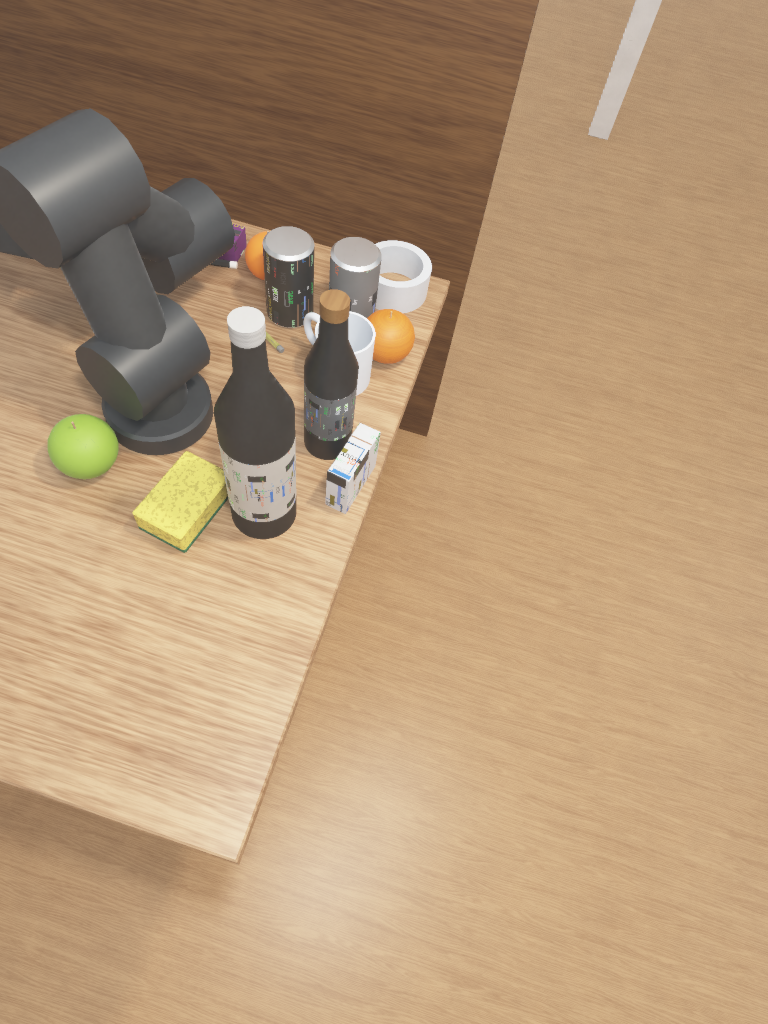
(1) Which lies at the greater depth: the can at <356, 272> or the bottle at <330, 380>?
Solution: can
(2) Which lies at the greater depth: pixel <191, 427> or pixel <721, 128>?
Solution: pixel <721, 128>
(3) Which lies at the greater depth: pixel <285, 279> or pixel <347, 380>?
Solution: pixel <285, 279>
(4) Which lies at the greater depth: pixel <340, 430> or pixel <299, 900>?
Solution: pixel <299, 900>
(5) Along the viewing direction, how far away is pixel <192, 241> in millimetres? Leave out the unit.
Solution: 813
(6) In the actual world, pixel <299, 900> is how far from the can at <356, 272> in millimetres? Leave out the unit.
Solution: 1068
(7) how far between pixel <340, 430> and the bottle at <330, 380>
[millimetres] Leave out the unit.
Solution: 89
